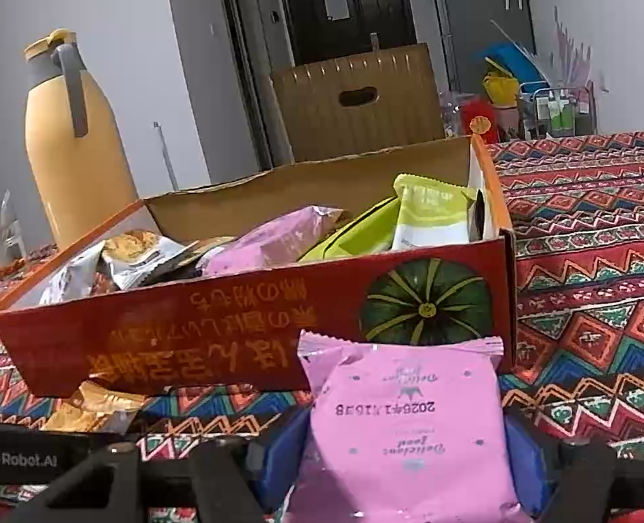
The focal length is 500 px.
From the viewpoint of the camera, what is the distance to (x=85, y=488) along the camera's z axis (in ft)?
0.25

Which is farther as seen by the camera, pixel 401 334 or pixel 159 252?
pixel 159 252

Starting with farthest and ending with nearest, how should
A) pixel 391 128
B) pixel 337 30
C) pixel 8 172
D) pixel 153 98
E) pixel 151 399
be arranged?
pixel 337 30, pixel 8 172, pixel 153 98, pixel 391 128, pixel 151 399

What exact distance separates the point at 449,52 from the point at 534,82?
0.65m

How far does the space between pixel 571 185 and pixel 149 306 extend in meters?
0.39

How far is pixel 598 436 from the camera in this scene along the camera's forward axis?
16.3 centimetres

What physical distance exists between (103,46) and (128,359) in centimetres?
299.9

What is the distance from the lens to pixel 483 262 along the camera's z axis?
19.2cm

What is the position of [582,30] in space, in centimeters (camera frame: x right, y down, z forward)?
(102.1, -98.2, 168.1)

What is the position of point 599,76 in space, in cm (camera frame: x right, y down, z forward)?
(101.9, -73.6, 158.6)

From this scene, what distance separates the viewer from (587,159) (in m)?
0.50

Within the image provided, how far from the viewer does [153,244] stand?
331 mm

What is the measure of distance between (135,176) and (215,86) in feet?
2.48

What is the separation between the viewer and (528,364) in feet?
0.71

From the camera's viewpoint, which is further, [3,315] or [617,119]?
[617,119]

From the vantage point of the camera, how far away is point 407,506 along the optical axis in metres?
0.11

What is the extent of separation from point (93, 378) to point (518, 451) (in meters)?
0.26

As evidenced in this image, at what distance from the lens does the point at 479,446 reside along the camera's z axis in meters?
0.11

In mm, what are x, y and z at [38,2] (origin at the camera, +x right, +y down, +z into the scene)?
(-1929, -1697, 2544)

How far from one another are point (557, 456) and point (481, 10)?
3056 millimetres

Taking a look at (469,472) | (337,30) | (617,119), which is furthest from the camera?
(337,30)

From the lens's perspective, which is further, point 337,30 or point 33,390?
point 337,30

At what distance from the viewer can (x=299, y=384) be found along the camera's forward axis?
0.795 ft
